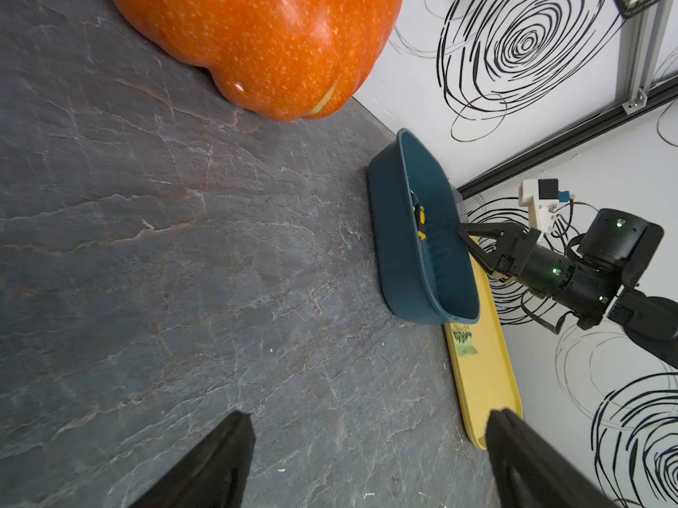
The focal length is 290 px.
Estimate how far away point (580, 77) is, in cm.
56.5
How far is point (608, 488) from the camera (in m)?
0.580
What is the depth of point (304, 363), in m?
0.224
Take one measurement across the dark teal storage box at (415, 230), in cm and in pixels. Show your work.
Actual span ≈ 21.2 cm
Endpoints: (394, 141), (437, 324)
Span in pixels = √((437 - 394)² + (324 - 141)²) = 188 px
